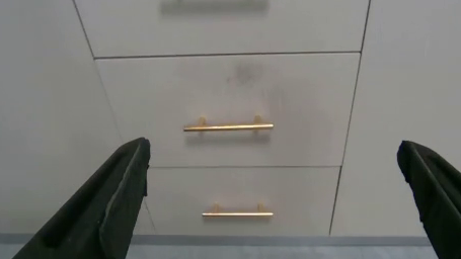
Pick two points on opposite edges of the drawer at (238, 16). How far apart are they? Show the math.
True size ~ 40.8 cm
Opposite edges: (81, 16), (365, 16)
Size in pixels = 365 - 81 = 284 px
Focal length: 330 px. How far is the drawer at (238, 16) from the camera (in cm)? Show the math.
Distance from the camera = focal length * true size / size in pixels = 330 * 40.8 / 284 = 47.4 cm
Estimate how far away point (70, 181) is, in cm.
70.3
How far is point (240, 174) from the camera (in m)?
0.686
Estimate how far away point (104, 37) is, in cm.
49.4
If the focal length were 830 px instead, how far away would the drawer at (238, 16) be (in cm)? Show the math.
Distance from the camera = focal length * true size / size in pixels = 830 * 40.8 / 284 = 119.2 cm
